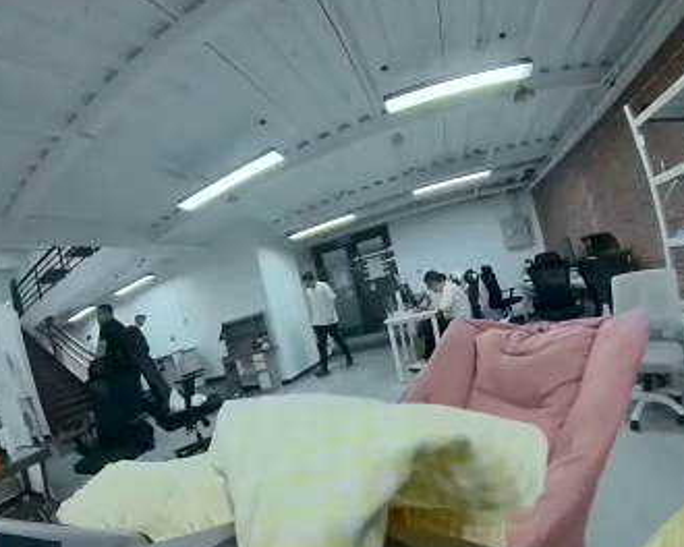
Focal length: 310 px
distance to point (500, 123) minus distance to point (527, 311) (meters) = -1.5
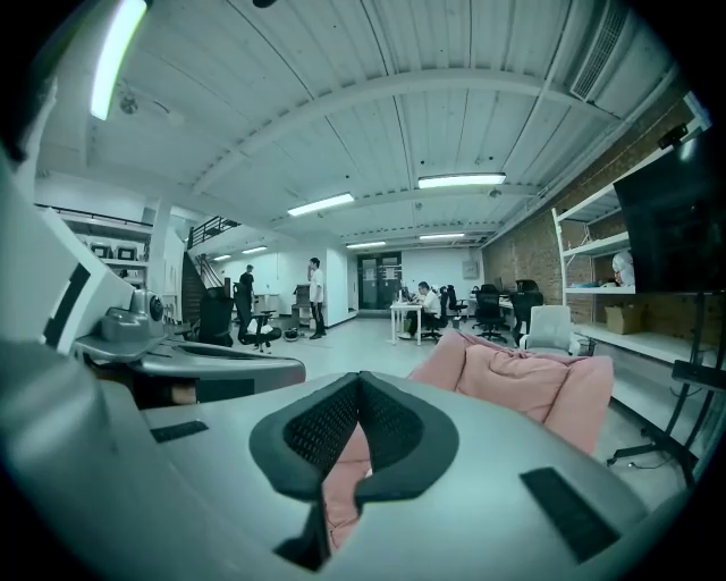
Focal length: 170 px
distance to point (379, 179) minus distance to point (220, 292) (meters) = 0.8
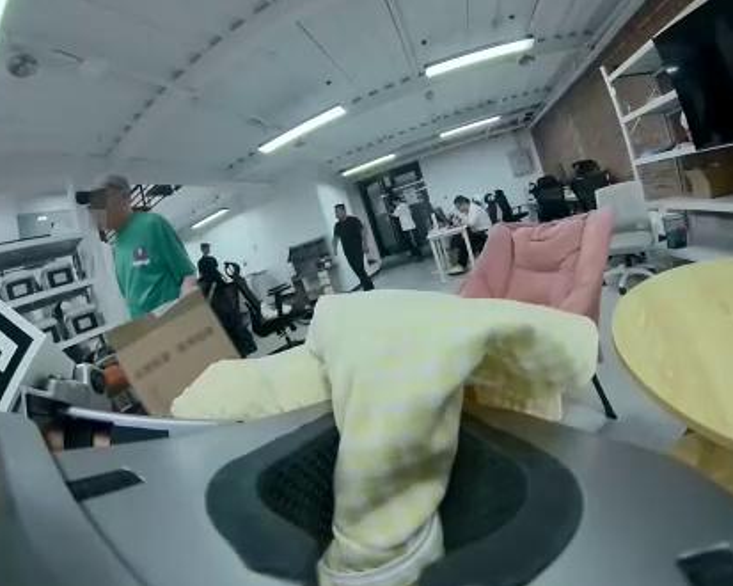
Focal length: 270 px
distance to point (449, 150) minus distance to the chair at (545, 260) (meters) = 3.9
